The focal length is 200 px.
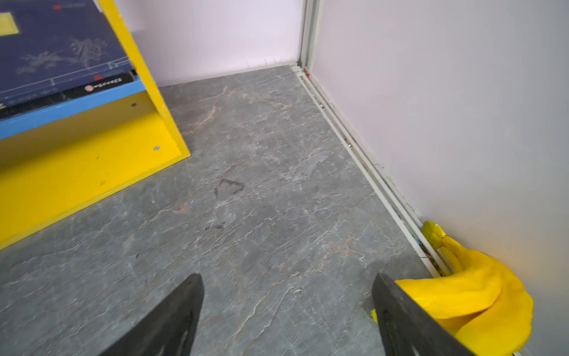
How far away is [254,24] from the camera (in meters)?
0.480

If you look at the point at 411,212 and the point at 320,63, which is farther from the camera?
the point at 320,63

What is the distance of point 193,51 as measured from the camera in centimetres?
46.6

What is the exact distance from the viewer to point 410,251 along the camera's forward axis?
0.971 feet

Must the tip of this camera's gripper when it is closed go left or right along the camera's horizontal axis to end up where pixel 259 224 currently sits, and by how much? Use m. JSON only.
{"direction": "left", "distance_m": 0.041}

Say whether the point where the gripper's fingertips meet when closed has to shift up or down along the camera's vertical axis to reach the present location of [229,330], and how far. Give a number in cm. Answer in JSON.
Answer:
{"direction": "down", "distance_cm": 12.4}

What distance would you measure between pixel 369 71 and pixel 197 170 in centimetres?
36.5

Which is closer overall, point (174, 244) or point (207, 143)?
point (174, 244)

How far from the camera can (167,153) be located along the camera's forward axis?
345 millimetres

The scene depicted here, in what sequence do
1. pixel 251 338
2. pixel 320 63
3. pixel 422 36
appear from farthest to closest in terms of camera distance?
1. pixel 320 63
2. pixel 422 36
3. pixel 251 338

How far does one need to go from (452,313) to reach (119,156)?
19.75 inches

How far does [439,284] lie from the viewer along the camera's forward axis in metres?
0.222

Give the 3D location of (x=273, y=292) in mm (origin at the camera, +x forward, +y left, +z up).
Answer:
(257, 17, -146)

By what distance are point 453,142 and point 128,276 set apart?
473mm

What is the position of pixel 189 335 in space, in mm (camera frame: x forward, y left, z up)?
(82, 40, -63)

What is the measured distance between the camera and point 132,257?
0.266 m

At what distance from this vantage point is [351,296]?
0.856ft

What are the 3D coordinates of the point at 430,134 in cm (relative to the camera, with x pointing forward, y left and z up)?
(31.3, -22.5, 5.5)

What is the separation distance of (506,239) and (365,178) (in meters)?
0.188

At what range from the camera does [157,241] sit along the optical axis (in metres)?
0.279

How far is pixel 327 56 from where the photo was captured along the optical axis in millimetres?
494

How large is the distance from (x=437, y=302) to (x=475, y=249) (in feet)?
0.440

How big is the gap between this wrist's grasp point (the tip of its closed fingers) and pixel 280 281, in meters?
0.191

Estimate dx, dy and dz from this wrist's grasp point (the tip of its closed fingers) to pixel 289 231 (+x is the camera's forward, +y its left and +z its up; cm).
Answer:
(20.7, -0.6, -3.4)

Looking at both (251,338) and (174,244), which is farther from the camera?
(174,244)

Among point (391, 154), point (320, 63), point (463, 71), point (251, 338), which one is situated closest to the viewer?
point (251, 338)

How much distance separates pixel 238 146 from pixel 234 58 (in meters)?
0.270
